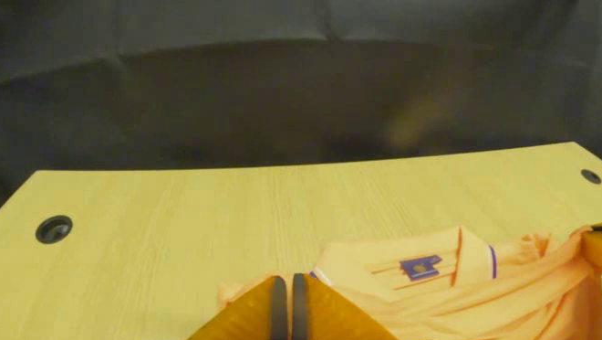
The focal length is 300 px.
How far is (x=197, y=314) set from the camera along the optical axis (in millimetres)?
193

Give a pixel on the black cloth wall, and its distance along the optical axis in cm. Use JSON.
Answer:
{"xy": [287, 47], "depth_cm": 35.2}

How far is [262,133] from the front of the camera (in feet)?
1.375

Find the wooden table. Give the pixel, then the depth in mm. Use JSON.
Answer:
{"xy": [141, 258], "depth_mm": 238}

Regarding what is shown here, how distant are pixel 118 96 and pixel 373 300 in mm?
443

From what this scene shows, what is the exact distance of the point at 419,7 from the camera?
315mm

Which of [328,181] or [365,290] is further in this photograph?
[328,181]

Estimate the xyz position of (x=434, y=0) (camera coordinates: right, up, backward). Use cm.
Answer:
(18.8, 25.7, -30.5)

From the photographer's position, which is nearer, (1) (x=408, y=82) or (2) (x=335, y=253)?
(2) (x=335, y=253)

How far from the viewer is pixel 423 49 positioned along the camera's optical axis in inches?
13.65

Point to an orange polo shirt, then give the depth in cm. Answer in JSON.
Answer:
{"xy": [488, 322], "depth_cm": 16.1}

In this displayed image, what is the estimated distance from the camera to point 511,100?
38.6cm

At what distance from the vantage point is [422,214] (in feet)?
0.985

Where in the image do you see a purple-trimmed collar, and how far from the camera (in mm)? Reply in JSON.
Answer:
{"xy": [424, 262], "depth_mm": 233}

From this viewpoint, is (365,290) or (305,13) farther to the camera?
(305,13)

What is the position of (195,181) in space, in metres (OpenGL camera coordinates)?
(-0.132, -0.018, -0.350)

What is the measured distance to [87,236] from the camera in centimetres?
24.9

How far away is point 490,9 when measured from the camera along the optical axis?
0.295 meters

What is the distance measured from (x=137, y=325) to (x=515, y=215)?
414 mm

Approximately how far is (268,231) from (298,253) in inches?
1.64

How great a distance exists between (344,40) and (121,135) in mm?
378
